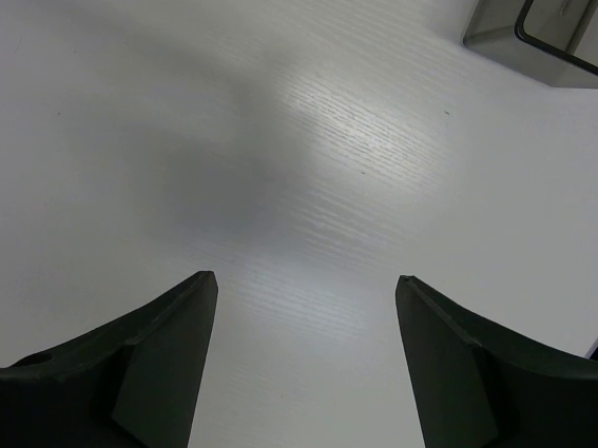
### Please tell me the depth of the point at (34, 69) as seen from the camera. A rough figure will do.
Somewhere near 23 centimeters.

### Depth estimate for the point at (70, 20), please. A rough figure will do.
Maybe 22 centimeters.

### Which of the point at (465, 179) and the point at (127, 20) is the camera farther from?
The point at (465, 179) sits farther back.

### From where this photo was taken, how far away is the point at (416, 197)? A rough figure will do.
Approximately 27 centimeters.

